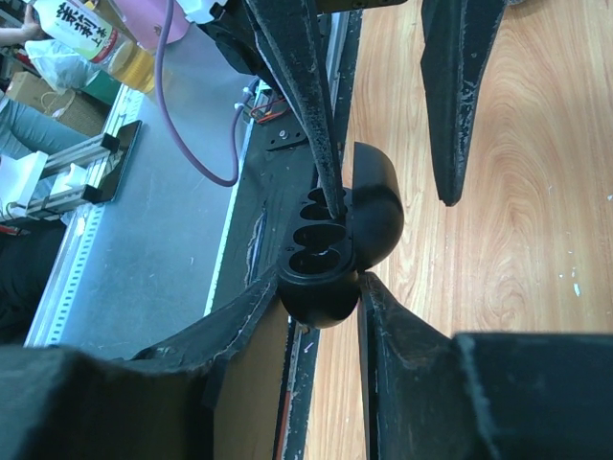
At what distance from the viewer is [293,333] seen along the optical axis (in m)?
0.411

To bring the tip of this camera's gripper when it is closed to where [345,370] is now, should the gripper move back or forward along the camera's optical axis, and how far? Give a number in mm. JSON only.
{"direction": "forward", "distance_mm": 203}

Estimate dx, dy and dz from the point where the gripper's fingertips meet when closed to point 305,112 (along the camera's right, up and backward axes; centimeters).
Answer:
(-0.6, 5.0, 3.3)

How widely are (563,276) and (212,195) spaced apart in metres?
0.432

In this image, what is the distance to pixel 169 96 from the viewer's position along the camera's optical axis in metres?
0.768

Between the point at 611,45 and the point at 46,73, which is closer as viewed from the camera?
the point at 611,45

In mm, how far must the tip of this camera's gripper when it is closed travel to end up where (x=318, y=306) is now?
38

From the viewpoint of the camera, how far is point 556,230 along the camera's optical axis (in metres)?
0.287

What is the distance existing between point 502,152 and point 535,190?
0.046 meters

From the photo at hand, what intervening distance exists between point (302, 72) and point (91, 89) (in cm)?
331.0

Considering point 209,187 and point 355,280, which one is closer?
point 355,280

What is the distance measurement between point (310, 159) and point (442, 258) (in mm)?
202

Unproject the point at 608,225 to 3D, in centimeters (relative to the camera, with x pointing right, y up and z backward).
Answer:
(20.9, 0.3, -26.6)

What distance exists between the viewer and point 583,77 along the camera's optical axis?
0.312 m

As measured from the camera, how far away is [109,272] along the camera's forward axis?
66.2 centimetres

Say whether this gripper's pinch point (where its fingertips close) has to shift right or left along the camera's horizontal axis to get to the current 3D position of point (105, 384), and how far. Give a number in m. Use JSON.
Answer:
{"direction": "left", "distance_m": 0.025}

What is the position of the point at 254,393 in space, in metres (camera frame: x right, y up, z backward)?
(-0.011, -0.034, -0.086)

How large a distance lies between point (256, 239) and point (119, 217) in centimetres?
34.7

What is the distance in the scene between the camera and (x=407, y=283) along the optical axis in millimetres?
345

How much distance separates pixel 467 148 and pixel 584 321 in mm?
209

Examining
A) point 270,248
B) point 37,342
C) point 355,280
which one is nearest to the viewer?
point 355,280

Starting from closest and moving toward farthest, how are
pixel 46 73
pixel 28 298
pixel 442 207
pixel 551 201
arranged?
pixel 551 201 < pixel 442 207 < pixel 28 298 < pixel 46 73

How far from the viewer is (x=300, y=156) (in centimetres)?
48.3

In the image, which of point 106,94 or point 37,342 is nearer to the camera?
point 37,342

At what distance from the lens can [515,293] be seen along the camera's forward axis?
0.947 ft

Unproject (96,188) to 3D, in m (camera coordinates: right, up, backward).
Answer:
(-0.378, 0.076, -0.772)

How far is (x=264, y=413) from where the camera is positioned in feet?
0.319
